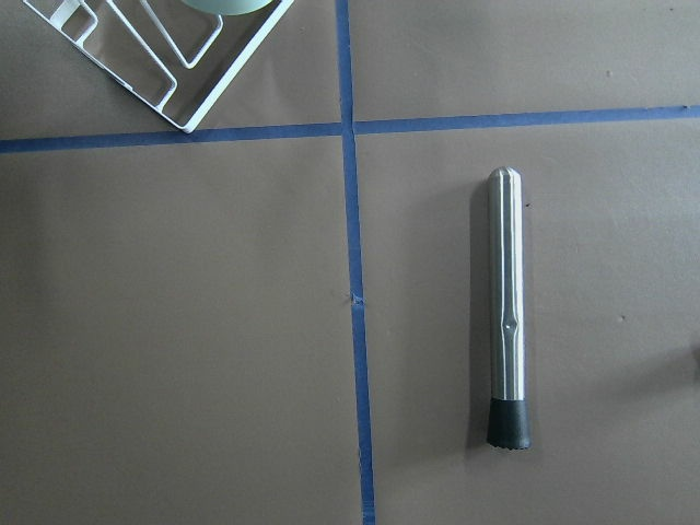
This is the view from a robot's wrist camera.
Question: what depth is the point at x=671, y=312 at
A. 40 centimetres
B. 81 centimetres
Answer: A

Question: Looking at this photo, what's the depth of the point at x=30, y=252?
A. 39 centimetres
B. 74 centimetres
Answer: A

Question: Measure the straight-line distance from the point at x=646, y=25 to the point at x=30, y=252.
A. 25 centimetres
B. 215 centimetres
C. 105 centimetres
D. 51 centimetres
Answer: D

Question: I need the actual distance from the point at x=671, y=312 to the point at x=68, y=162, not the on-screen one.
A. 22 centimetres
B. 105 centimetres
C. 227 centimetres
D. 48 centimetres
Answer: D

